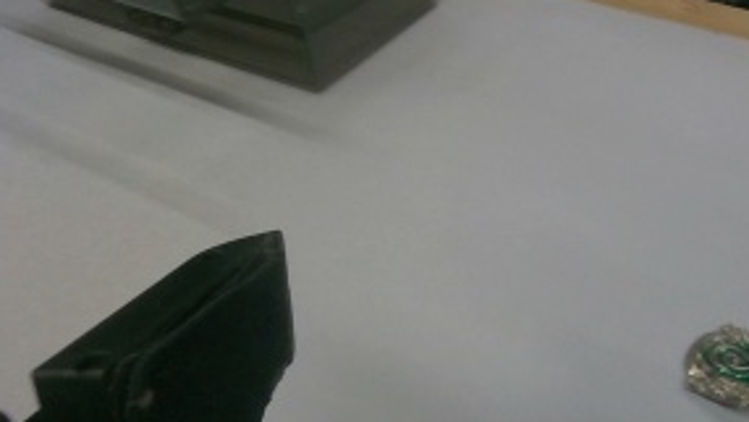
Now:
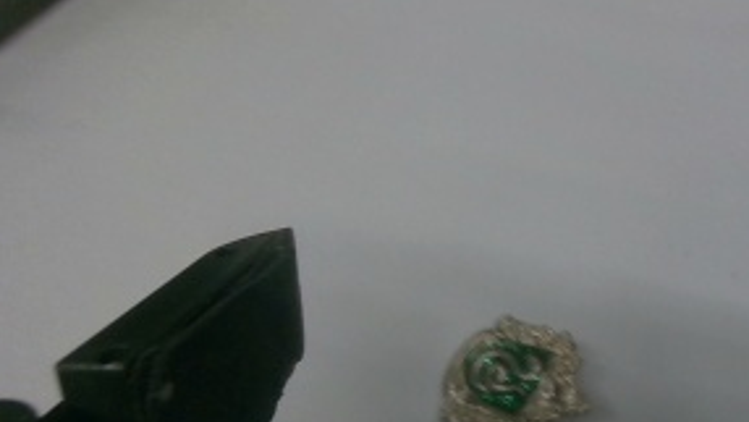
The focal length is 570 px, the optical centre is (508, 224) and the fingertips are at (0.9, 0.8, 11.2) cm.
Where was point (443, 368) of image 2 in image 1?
[683, 353]
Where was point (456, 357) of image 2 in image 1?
[694, 347]
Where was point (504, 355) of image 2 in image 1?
[734, 347]
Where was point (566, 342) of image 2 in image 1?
out of view
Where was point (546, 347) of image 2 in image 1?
out of view
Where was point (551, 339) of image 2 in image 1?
out of view
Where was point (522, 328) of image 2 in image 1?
[743, 333]
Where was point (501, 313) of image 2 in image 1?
[723, 322]
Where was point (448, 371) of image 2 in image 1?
[688, 356]
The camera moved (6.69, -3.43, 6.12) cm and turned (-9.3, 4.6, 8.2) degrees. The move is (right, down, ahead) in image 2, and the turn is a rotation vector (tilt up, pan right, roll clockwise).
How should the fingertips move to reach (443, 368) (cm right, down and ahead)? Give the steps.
Match in image 1: (683, 353)
Lens distortion: small
Corrected for the turn = (683, 353) rotated by (9.3, -4.6, -8.2) degrees = (641, 235)
Disparity in x = 641 - 443 = 198 px
Pixels from centre = 641 - 508 = 133 px
Depth = (focal length × move right - pixels from centre × move ahead) / disparity = (570 × 6.69 - 133 × 6.12) / 198 = (3813.3 - 813.96) / 198 = 2999.34 / 198 = 15.1 cm
Right of the camera = (x - centre x) × depth / focal length = (443 - 508) × 15.1 / 570 = -1.7 cm
Down from the camera = (y - centre y) × depth / focal length = (368 - 224) × 15.1 / 570 = 3.8 cm
From the fingertips = (right, down, depth) - fingertips = (-1.7, 3.8, 15.1) - (0.9, 0.8, 11.2) = (-2.6, 3.0, 3.9) cm
Between the fingers? no
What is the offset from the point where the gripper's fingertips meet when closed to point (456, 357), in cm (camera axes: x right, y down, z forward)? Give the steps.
Match in image 1: (694, 347)
Lens distortion: small
Corrected for the turn = (694, 347) rotated by (9.3, -4.6, -8.2) degrees = (650, 228)
Disparity in x = 650 - 456 = 194 px
Pixels from centre = 650 - 508 = 142 px
Depth = (focal length × move right - pixels from centre × move ahead) / disparity = (570 × 6.69 - 142 × 6.12) / 194 = (3813.3 - 869.04) / 194 = 2944.26 / 194 = 15.2 cm
Right of the camera = (x - centre x) × depth / focal length = (456 - 508) × 15.2 / 570 = -1.4 cm
Down from the camera = (y - centre y) × depth / focal length = (357 - 224) × 15.2 / 570 = 3.5 cm
From the fingertips = (right, down, depth) - fingertips = (-1.4, 3.5, 15.2) - (0.9, 0.8, 11.2) = (-2.3, 2.7, 4.0) cm
Between the fingers? no
